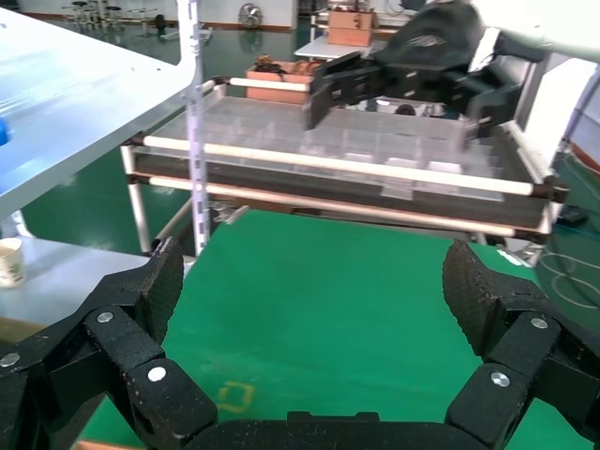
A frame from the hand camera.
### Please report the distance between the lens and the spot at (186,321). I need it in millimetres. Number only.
594

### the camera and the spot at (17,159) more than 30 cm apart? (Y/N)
Y.

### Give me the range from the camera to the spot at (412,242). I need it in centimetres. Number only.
80.5

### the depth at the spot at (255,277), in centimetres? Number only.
68.4

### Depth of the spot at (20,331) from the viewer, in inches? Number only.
25.4

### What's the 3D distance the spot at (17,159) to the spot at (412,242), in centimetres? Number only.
65.5

